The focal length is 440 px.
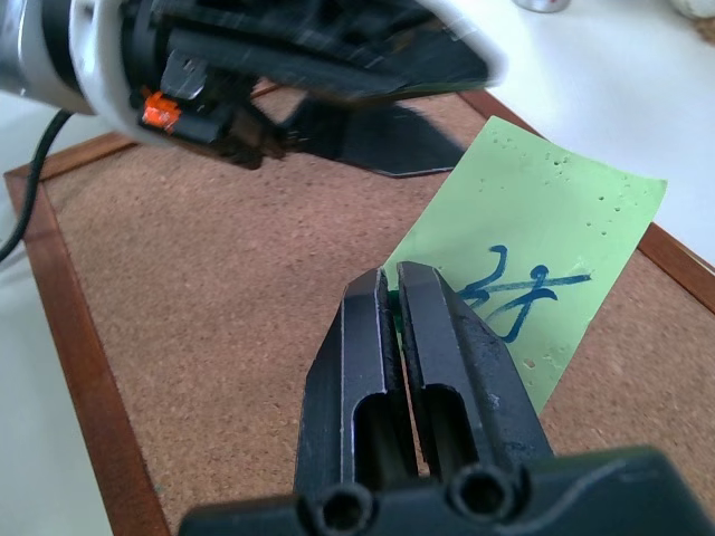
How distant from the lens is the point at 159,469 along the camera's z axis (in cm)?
17.6

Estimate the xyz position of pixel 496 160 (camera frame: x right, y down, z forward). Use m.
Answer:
(0.040, -0.030, 0.122)

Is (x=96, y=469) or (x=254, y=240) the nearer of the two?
(x=96, y=469)

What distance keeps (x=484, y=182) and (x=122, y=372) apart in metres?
0.174

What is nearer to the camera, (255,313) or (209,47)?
(209,47)

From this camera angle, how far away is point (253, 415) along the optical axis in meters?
0.189

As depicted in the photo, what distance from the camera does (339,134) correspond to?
0.141 meters

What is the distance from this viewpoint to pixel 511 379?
0.212ft

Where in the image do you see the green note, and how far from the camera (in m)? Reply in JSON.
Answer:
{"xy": [525, 285], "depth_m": 0.106}

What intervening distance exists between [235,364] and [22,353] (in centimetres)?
9.6

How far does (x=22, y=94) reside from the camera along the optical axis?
147 mm

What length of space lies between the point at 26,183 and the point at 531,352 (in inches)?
11.00

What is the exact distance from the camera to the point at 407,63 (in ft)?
0.366

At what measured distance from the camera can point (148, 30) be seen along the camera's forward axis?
4.73 inches

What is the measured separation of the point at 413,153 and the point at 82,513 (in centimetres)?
18.1

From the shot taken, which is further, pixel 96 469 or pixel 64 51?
pixel 96 469

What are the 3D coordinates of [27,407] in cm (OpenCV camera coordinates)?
(-13.9, 5.9, 18.5)

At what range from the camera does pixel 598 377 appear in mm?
207
